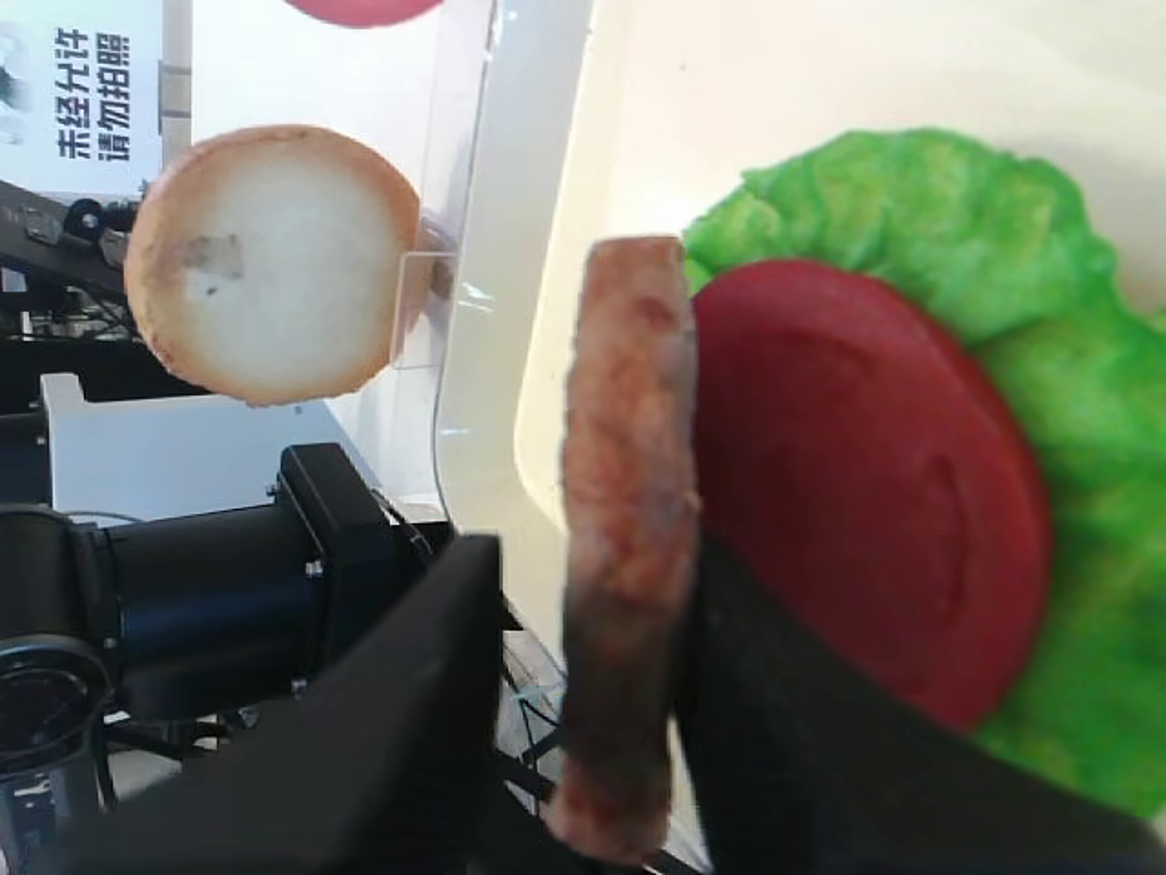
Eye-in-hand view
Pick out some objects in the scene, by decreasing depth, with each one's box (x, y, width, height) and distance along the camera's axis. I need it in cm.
- white paper sign: [0, 0, 164, 195]; 265.5 cm
- white plastic tray: [191, 0, 301, 505]; 33.4 cm
- toy burger bun: [126, 126, 302, 281]; 28.3 cm
- white plastic tray: [437, 0, 729, 647]; 23.7 cm
- red round slice: [694, 261, 357, 468]; 13.6 cm
- green lettuce leaf: [685, 129, 481, 688]; 12.5 cm

